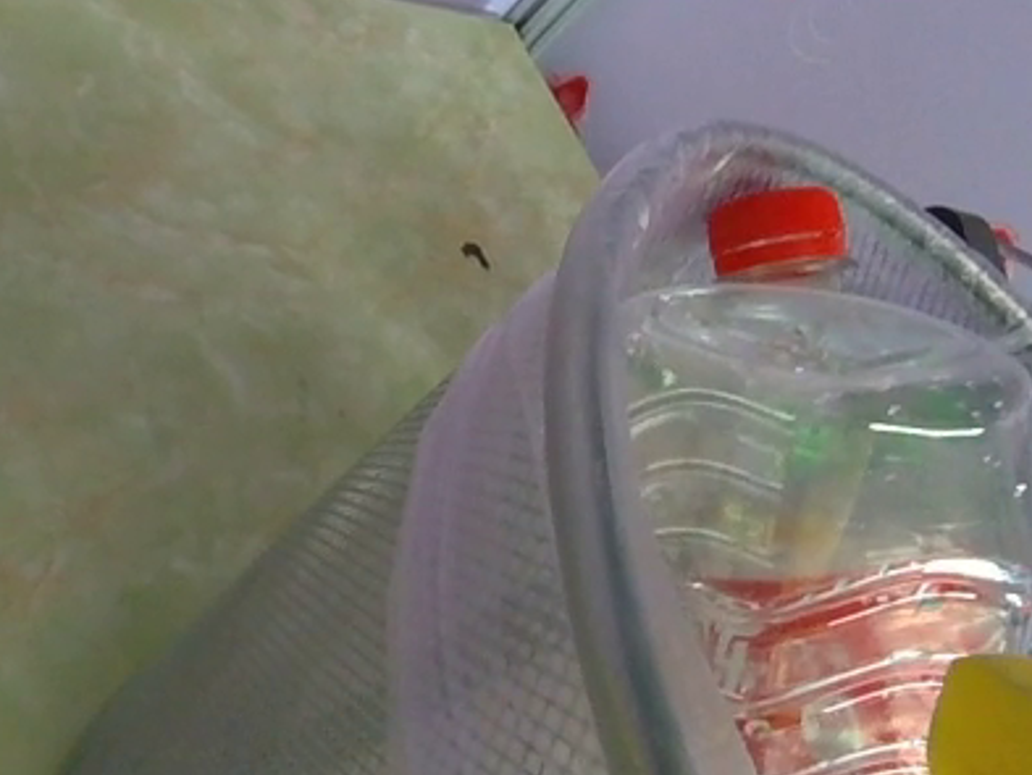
- Work out how long the red cap near (770,227) is.
1) 6.8 centimeters 2) 14.8 centimeters 3) 1.4 centimeters 4) 3.1 centimeters
- 4)
- What's the distance to the red cap near (770,227) from the camera position?
1) 10.9 centimeters 2) 5.0 centimeters 3) 23.5 centimeters
- 3)
- Report the depth value at the bottle near (828,403).
1) 31.8 centimeters 2) 47.2 centimeters 3) 70.2 centimeters 4) 21.4 centimeters
- 4)
